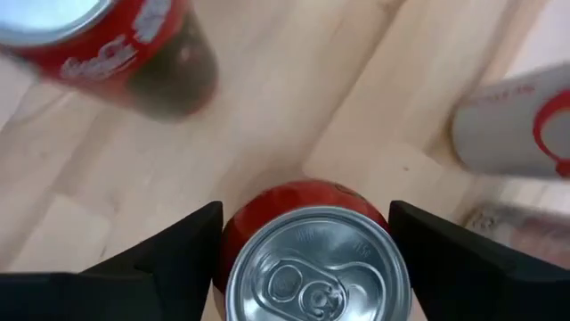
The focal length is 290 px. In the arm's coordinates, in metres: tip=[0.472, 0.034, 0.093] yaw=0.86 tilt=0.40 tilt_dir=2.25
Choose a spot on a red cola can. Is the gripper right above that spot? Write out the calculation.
Red cola can: pixel (307, 259)
Going straight down, the gripper lands at: (310, 211)
Error right in the image ~ -0.005 m
Error up in the image ~ -0.011 m
Image right, in the arm's axes = (cos(yaw), sin(yaw)) = (cos(0.86), sin(0.86)) = (0.652, 0.758)
Image up, in the arm's axes = (-sin(yaw), cos(yaw)) = (-0.758, 0.652)
Move = error right * image right + error up * image up = -0.005 * (0.652, 0.758) + (-0.011) * (-0.758, 0.652) = (0.005, -0.011) m
Goal = tip + move = (0.472, 0.034) + (0.005, -0.011) = (0.477, 0.023) m
Distance to move = sqrt(0.005**2 + (-0.011)**2) = 0.012 m
Lined up (within 0.02 m)? 0.012 < 0.02, so yes
